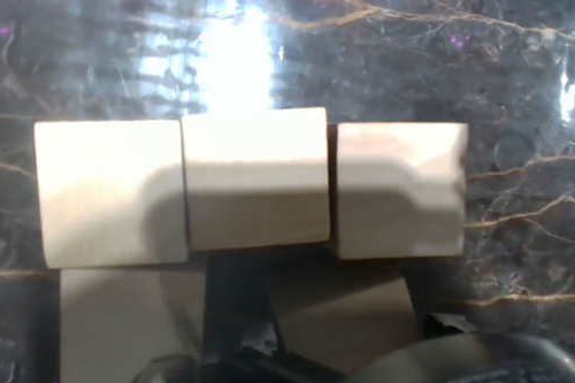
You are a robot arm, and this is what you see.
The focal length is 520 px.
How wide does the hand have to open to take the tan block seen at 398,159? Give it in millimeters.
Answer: 46 mm
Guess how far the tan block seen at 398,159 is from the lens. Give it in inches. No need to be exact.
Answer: 7 in
